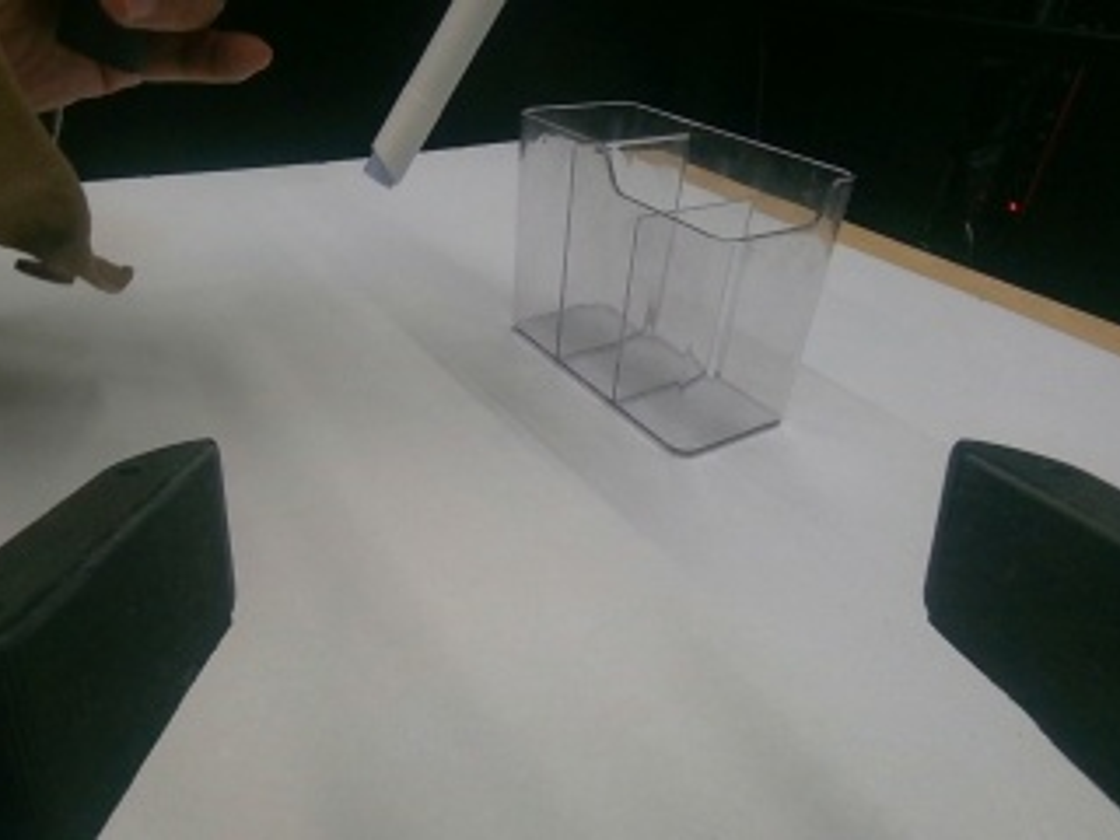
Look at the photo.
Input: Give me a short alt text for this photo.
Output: Clear divided organizer on a white table
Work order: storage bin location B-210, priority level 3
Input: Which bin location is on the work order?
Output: B-210
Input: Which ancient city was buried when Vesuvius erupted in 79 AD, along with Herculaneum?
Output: Pompeii
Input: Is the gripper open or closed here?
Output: It's open, with the two jaws well apart.
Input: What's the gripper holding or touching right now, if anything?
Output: Nothing, there's only empty space between its jaws.
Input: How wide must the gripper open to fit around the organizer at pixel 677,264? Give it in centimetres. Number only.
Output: 13.0
